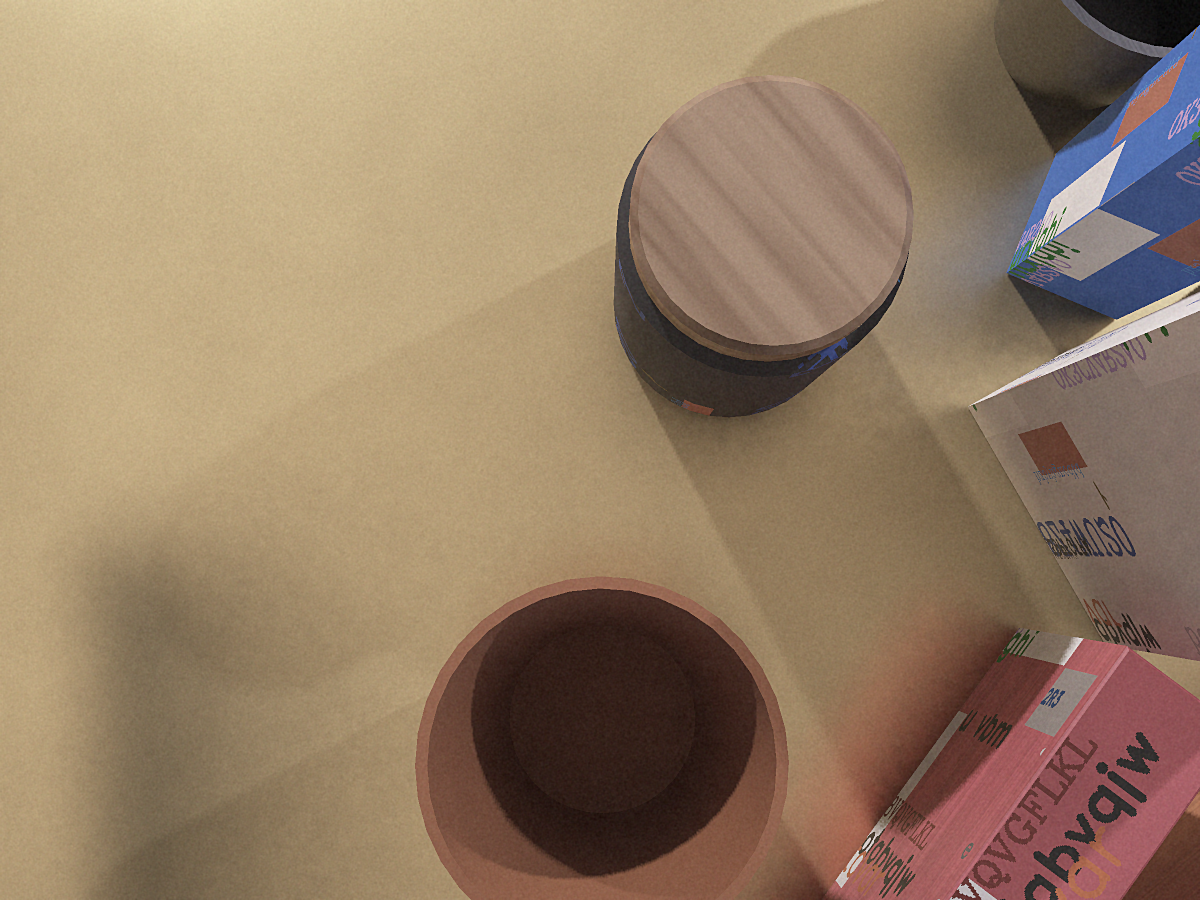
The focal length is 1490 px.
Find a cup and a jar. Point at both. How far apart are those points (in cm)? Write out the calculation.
Cup: pixel (601, 750), depth ≈ 46.6 cm
Jar: pixel (757, 243), depth ≈ 34.8 cm
Offset across the image ≈ 14.7 cm
Depth offset = 46.6 - 34.8 = 11.8 cm
Distance = √(offset across the image² + depth offset²) = √(14.7² + 11.8²) = 18.9 cm
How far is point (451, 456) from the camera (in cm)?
47.6
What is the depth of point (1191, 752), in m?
0.37
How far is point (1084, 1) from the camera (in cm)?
48.2
